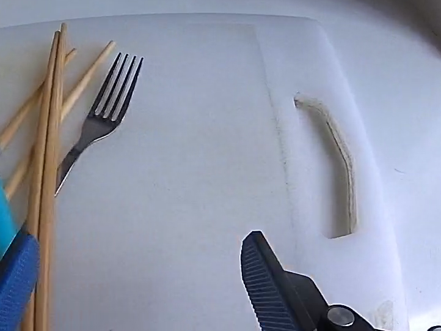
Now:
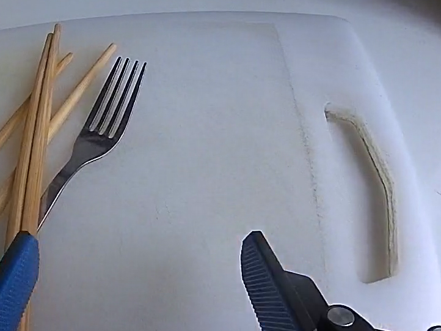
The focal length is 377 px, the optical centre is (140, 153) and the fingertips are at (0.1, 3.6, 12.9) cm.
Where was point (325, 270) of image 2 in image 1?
[294, 230]
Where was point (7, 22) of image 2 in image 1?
[10, 19]
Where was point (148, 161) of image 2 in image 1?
[146, 140]
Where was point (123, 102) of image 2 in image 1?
[124, 91]
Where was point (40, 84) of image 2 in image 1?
[52, 74]
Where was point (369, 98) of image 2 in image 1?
[335, 90]
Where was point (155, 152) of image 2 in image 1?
[151, 133]
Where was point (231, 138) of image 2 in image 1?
[216, 122]
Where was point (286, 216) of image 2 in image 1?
[262, 187]
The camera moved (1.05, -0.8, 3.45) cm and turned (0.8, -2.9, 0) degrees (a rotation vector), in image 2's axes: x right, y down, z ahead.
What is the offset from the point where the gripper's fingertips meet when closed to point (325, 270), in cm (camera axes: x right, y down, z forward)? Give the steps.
Same point in image 1: (294, 230)
Lens distortion: too large to triangulate
Depth by eye ≈ 13.7 cm
Right of the camera ≈ 7.6 cm
Down from the camera ≈ 4.8 cm
Offset = (right, down, depth) − fingertips = (7.6, 4.8, 13.7) − (0.1, 3.6, 12.9) = (7.5, 1.2, 0.8) cm
Between the fingers? no
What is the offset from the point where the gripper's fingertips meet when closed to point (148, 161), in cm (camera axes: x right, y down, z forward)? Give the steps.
Same point in image 1: (146, 140)
Lens distortion: small
Without the rotation = (146, 140) rotated by (-0.8, 2.9, 0) degrees = (165, 145)
Parallax in x = 165 − 148 = 17 px
Pixels from centre = 165 − 140 = 25 px
Depth = (focal length × move right − pixels from centre × move ahead) / parallax = (377 × 1.05 − 25 × 3.45) / 17 = (395.85 − 86.25) / 17 = 309.6 / 17 = 18.2 cm
Right of the camera = (x − centre x) × depth / focal length = (148 − 140) × 18.2 / 377 = 0.4 cm
Down from the camera = (y − centre y) × depth / focal length = (161 − 153) × 18.2 / 377 = 0.4 cm
Offset = (right, down, depth) − fingertips = (0.4, 0.4, 18.2) − (0.1, 3.6, 12.9) = (0.3, -3.2, 5.3) cm
Between the fingers? no
